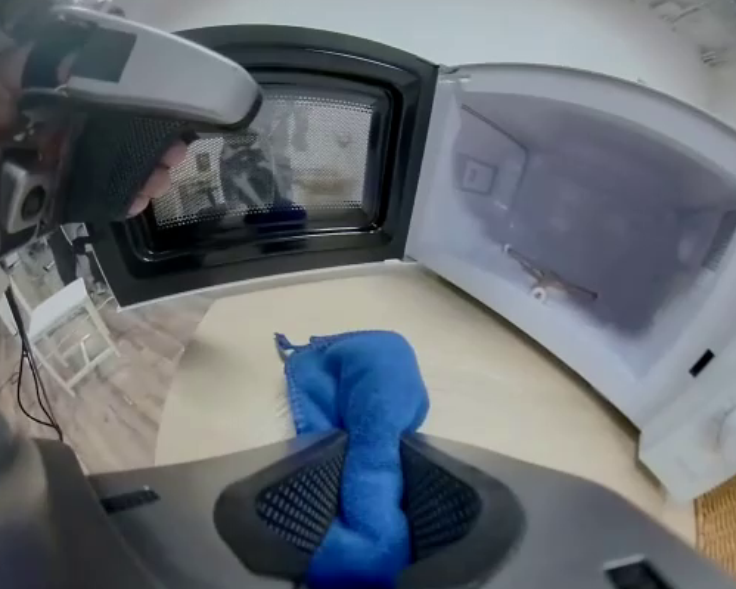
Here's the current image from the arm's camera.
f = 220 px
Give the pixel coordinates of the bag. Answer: No bag in this image
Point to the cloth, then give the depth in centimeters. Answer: (x=360, y=433), 9.3 cm
